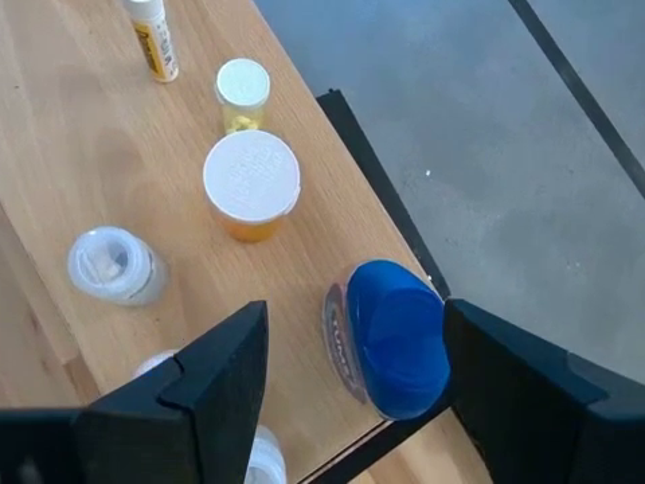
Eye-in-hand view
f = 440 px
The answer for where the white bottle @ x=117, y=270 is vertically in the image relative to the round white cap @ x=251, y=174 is down.
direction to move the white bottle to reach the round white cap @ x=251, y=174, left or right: right
